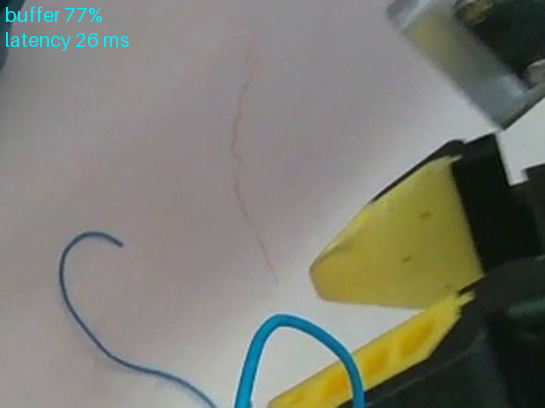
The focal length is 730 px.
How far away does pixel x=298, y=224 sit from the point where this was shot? around 42.2 cm
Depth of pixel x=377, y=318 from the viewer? around 40.7 cm
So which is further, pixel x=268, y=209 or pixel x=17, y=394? pixel x=268, y=209
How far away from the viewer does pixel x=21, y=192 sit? around 37.4 cm
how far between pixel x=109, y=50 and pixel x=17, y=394 around 21.6 cm
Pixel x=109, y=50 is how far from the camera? around 44.0 cm
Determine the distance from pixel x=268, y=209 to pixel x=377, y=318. around 8.6 cm
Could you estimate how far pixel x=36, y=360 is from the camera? around 33.3 cm
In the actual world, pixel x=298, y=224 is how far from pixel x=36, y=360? around 16.6 cm
